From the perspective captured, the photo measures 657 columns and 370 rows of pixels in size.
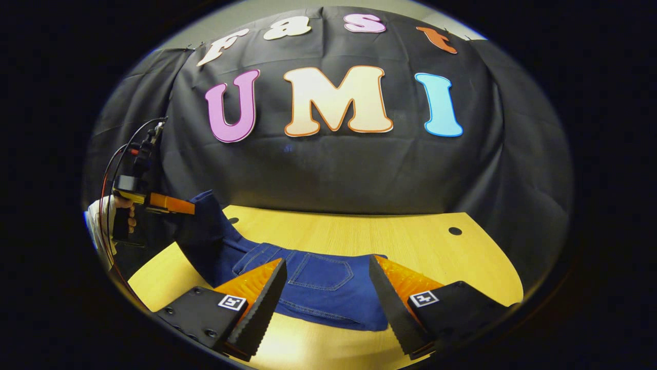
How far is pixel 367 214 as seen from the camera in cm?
60.9

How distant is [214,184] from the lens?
0.669m

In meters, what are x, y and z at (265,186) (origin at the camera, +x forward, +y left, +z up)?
(0.629, 0.255, 0.011)

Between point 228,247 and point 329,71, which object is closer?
point 228,247

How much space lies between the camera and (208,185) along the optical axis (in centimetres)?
68.2

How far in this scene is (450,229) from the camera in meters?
0.441

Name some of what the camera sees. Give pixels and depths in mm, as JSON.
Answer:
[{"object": "yellow wooden table", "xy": [410, 242], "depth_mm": 428}]

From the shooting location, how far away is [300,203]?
25.12 inches

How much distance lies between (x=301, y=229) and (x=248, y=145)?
408 mm

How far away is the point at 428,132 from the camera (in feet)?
1.449

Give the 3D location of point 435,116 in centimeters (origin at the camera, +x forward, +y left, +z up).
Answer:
(41.6, -36.3, 27.8)

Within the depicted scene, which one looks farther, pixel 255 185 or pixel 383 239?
pixel 255 185

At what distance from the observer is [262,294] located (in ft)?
0.254

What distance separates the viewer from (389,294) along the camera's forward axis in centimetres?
7.9

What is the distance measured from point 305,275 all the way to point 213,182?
676mm

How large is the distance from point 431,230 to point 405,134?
374 mm

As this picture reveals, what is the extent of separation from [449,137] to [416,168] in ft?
0.612

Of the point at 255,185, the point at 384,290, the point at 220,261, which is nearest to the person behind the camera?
the point at 384,290
